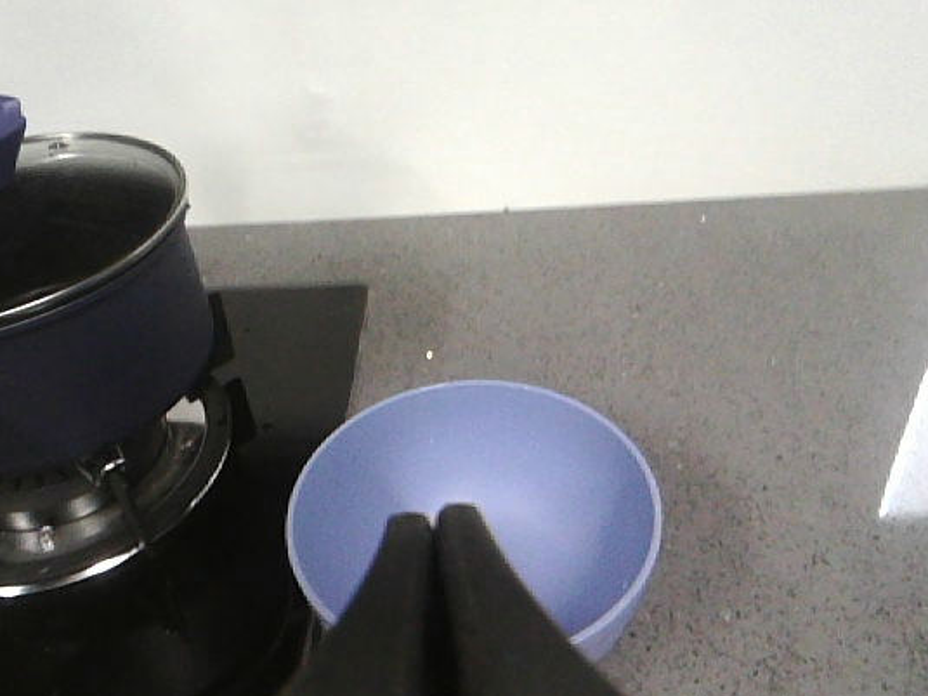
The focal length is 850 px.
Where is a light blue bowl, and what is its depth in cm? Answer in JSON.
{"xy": [562, 488], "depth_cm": 40.0}
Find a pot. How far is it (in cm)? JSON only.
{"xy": [42, 315], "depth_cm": 34.1}
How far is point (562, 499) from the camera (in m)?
0.400
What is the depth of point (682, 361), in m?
0.518
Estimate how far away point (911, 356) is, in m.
0.507
